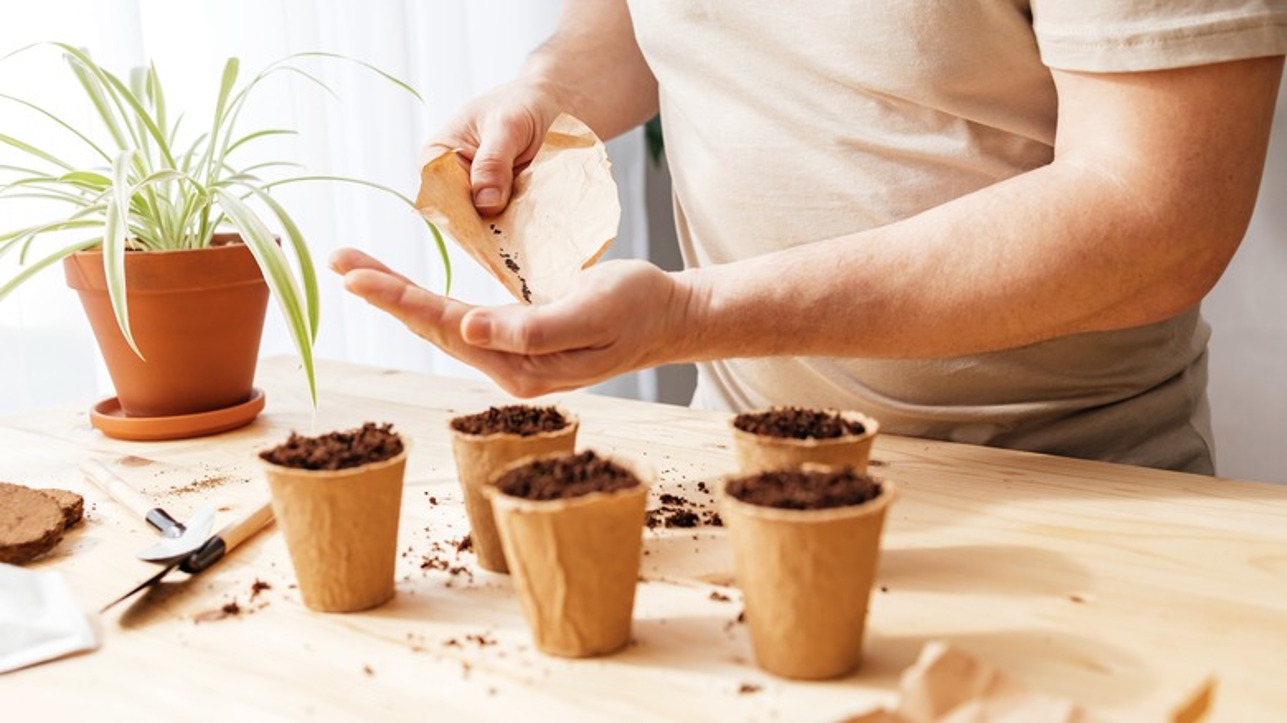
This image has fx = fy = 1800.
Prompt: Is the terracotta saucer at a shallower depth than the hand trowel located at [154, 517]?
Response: Nope

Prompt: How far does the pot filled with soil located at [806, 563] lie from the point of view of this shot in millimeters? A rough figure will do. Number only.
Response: 818

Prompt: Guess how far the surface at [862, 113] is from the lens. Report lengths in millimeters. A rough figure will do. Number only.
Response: 1191

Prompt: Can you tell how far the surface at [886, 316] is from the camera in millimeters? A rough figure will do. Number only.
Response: 1051

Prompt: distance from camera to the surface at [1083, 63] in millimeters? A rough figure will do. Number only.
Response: 1017

